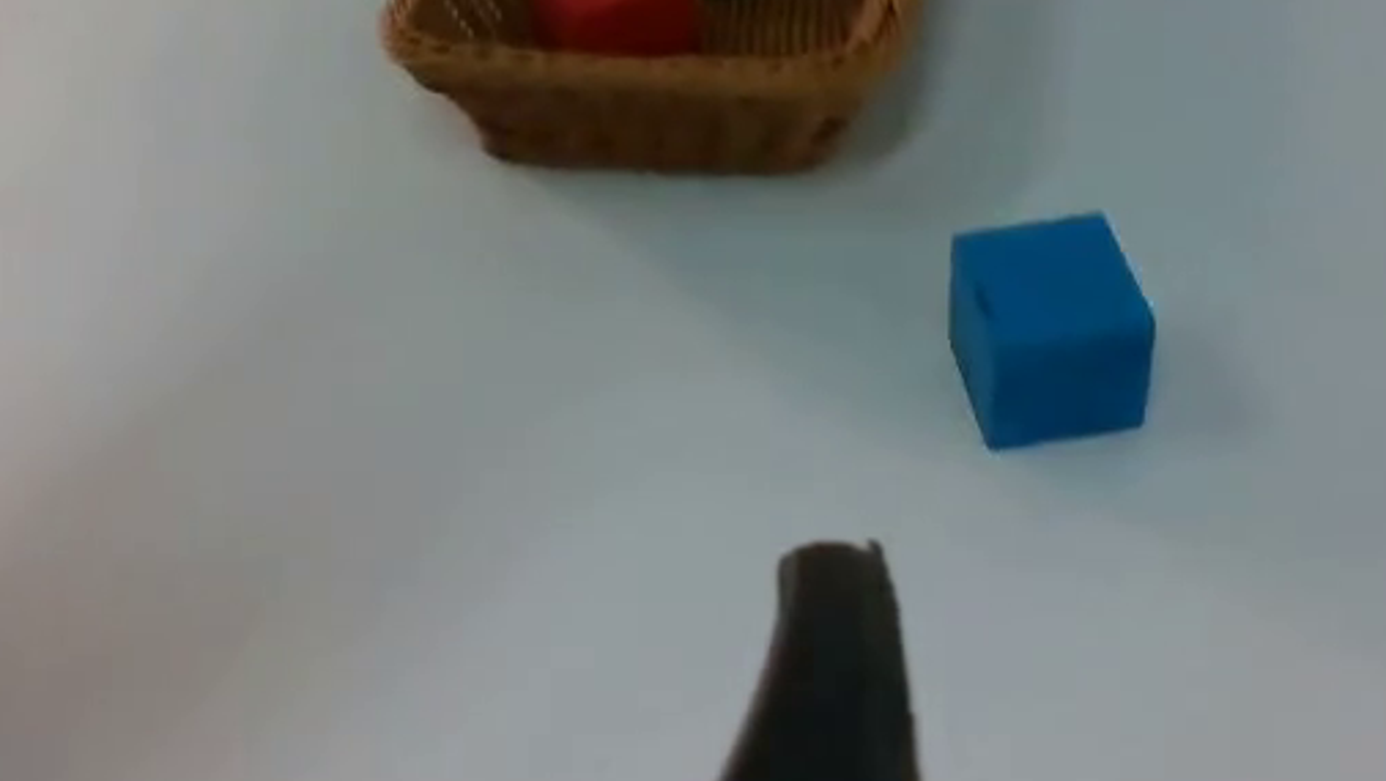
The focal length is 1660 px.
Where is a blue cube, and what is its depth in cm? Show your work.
Pixel: (1050, 313)
Edge pixels: (1035, 223), (1069, 436)
Size in the image = sqrt((1069 - 1035)^2 + (436 - 223)^2) = 216 px
Physical size ≈ 6.7 cm
Depth = focal length * physical size / size in the image = 1660 * 6.7 / 216 = 51.5 cm
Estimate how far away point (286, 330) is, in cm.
59.1
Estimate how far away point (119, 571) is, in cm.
52.0
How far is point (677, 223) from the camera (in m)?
0.61
